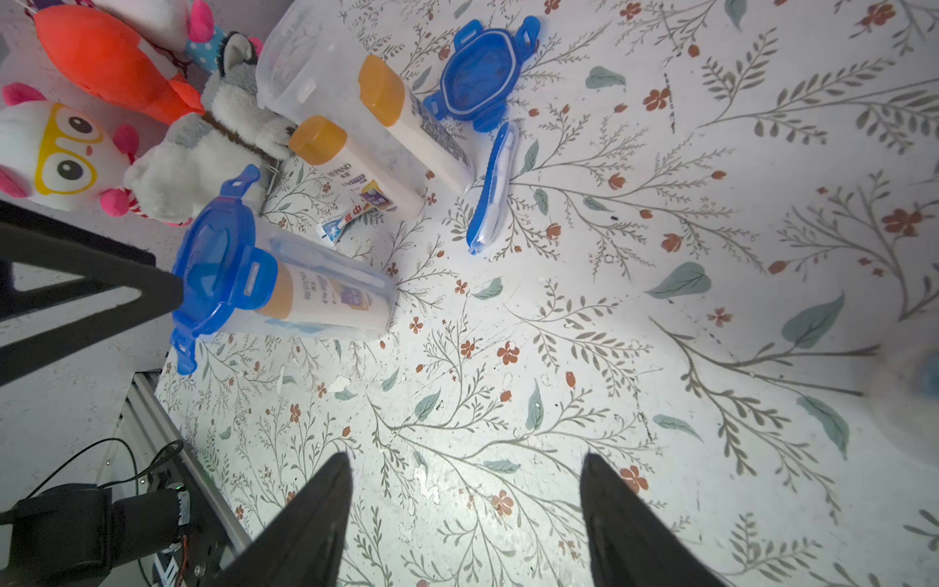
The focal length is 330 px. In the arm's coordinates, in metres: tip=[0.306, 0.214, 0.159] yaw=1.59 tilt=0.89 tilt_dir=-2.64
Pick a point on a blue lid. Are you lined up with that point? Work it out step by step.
Blue lid: pixel (226, 272)
Where the gripper would land if lowered vertically: (578, 431)
Offset right in the image: about -0.159 m
Offset up in the image: about 0.082 m
Image right, in the arm's axes = (cos(yaw), sin(yaw)) = (cos(1.59), sin(1.59)) = (-0.019, 1.000)
Image up, in the arm's axes = (-sin(yaw), cos(yaw)) = (-1.000, -0.019)
Move = offset right * image right + offset up * image up = -0.159 * (-0.019, 1.000) + 0.082 * (-1.000, -0.019) = (-0.079, -0.161) m
New position = tip + move = (0.306, 0.214) + (-0.079, -0.161) = (0.227, 0.053) m
Distance to move = sqrt((-0.079)^2 + (-0.161)^2) = 0.179 m
Lined up (within 0.02 m)? 0.179 >= 0.02, so no
